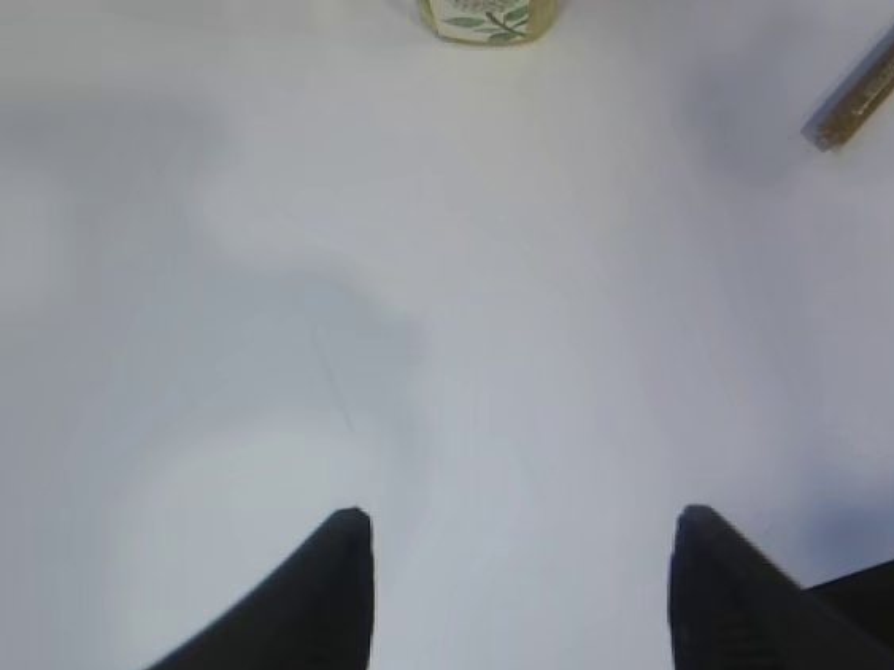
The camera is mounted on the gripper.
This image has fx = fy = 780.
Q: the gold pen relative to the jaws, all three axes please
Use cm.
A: right 14.1, then up 5.0, then forward 24.8
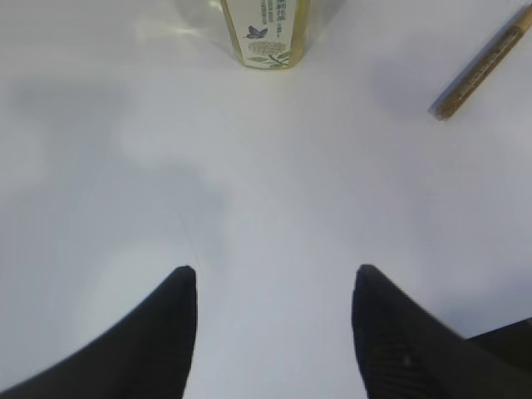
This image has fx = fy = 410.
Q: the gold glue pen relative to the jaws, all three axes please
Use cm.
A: right 15.1, then up 1.4, then forward 24.5
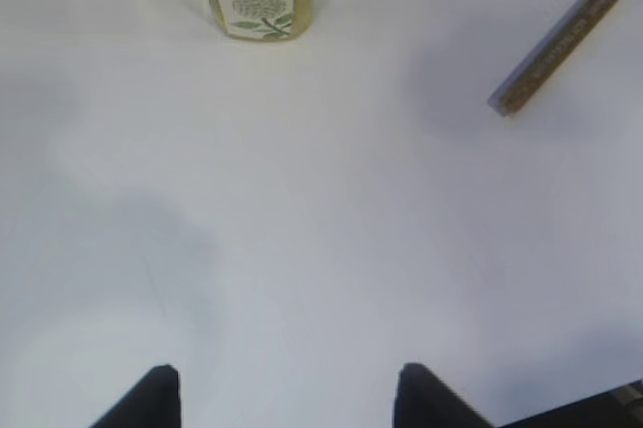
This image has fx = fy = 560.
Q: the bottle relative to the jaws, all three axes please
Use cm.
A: left 1.9, then up 8.3, then forward 22.8
